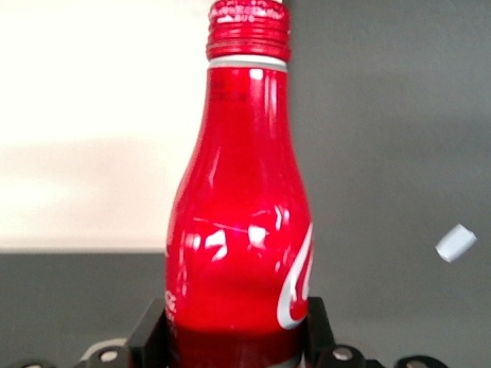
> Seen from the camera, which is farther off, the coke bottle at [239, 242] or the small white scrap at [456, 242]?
It's the small white scrap.
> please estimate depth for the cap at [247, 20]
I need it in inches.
About 4.8 in.
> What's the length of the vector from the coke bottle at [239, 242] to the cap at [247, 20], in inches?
Straight line: 2.6 in.
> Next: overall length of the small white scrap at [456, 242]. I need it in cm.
Best guess, 3.1 cm.
